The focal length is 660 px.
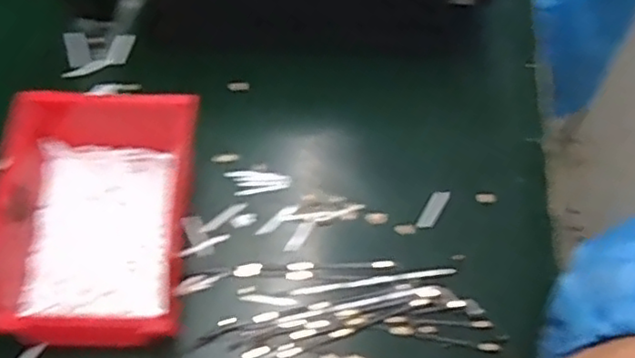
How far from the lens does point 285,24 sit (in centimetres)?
49.3

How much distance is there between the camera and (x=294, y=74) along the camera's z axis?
512 millimetres

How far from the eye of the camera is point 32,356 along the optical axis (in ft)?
1.267

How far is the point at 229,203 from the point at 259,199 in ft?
0.069

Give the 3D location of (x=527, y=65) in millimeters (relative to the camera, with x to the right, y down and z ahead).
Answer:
(167, -91, 535)

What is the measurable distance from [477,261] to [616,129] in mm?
1051

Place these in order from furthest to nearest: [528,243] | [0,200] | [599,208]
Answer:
[599,208] → [528,243] → [0,200]

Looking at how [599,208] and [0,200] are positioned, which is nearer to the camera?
[0,200]

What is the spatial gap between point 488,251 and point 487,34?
180 mm

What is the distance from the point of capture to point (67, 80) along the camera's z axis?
50.8 cm

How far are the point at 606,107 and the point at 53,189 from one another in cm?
119.1

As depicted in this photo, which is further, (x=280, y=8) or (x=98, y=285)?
(x=280, y=8)

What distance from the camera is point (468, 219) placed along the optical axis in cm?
45.6

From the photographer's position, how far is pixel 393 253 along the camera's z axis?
1.435ft

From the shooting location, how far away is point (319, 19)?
493mm

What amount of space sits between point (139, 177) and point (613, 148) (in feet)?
3.900

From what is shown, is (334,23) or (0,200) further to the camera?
(334,23)

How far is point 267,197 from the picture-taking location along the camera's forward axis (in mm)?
458

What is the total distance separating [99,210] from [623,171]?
4.078 feet

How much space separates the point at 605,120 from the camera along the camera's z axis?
134.3 centimetres

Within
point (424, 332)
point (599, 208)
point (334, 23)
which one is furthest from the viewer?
point (599, 208)

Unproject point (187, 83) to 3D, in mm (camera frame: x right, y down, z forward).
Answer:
(-101, -74, 508)

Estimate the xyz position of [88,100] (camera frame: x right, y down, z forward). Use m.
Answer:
(-0.141, -0.048, 0.401)
